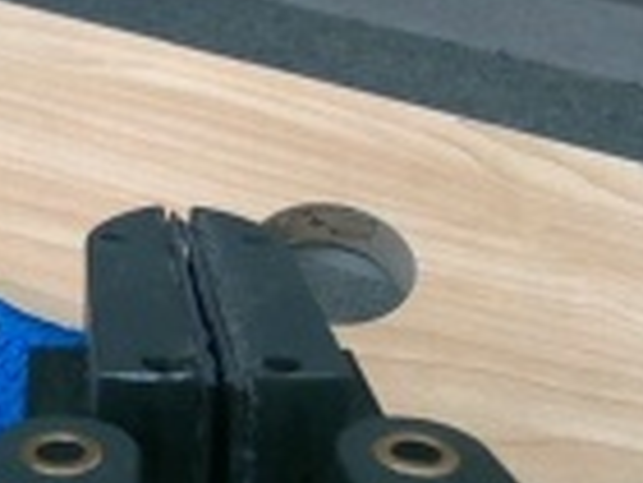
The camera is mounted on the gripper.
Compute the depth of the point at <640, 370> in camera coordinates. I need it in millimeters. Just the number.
295
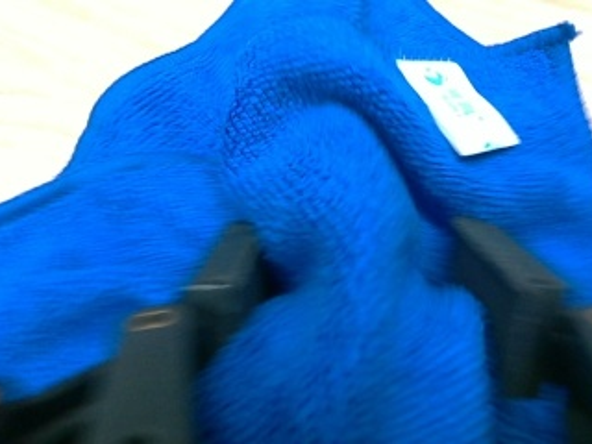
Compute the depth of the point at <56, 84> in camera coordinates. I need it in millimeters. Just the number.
154
